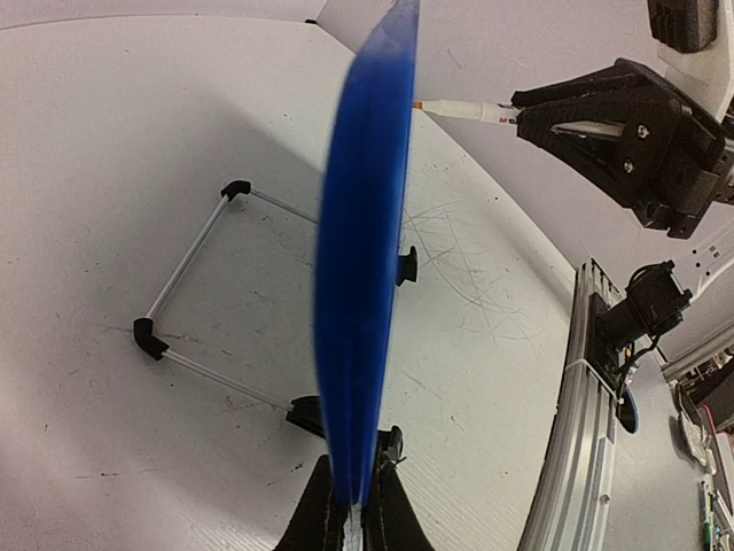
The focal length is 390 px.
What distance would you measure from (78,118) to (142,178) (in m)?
0.09

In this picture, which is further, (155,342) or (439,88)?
(439,88)

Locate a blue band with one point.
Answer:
(365,264)

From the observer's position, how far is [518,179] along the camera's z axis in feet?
2.15

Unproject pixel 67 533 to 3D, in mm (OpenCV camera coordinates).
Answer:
(-134, 122, 116)

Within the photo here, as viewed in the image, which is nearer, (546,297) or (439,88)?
(546,297)

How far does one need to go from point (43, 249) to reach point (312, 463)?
210 millimetres

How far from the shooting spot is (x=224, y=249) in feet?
0.87

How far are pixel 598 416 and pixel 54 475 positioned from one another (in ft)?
1.66

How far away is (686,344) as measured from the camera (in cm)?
61.9

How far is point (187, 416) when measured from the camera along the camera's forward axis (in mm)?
187

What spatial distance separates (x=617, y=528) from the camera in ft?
0.96

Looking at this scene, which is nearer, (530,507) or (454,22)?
(530,507)

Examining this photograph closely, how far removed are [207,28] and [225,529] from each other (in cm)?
57.7

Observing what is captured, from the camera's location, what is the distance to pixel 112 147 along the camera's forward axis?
0.26m

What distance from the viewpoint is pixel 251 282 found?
0.861 ft

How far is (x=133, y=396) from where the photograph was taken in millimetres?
176

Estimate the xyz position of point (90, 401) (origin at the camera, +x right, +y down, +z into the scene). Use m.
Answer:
(-0.138, 0.068, 0.161)
